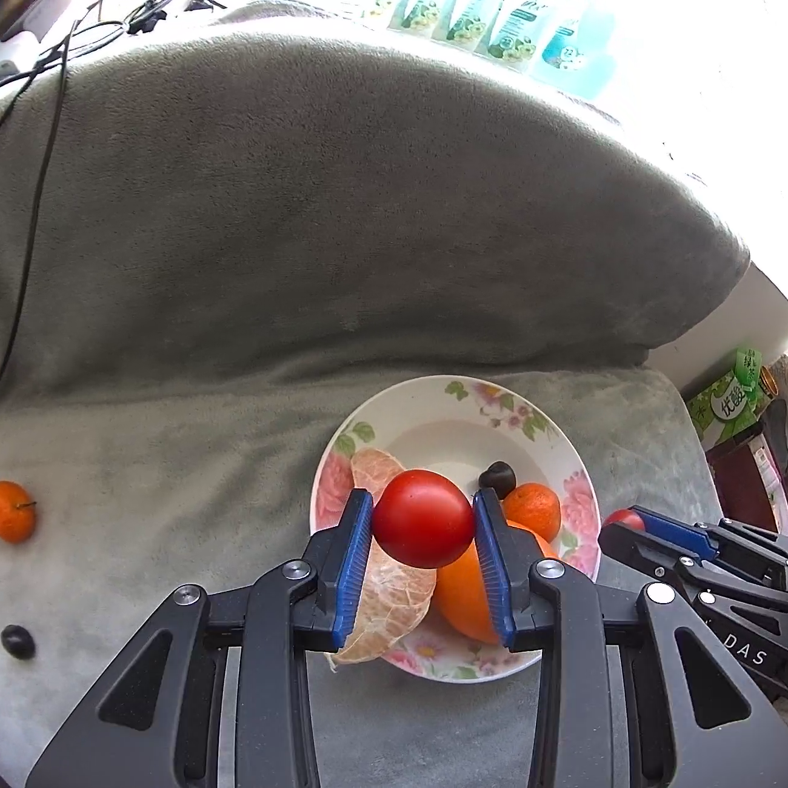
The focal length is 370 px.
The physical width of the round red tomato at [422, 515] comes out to 2.9 centimeters.
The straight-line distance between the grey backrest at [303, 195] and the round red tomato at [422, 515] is 14.1 centimeters.
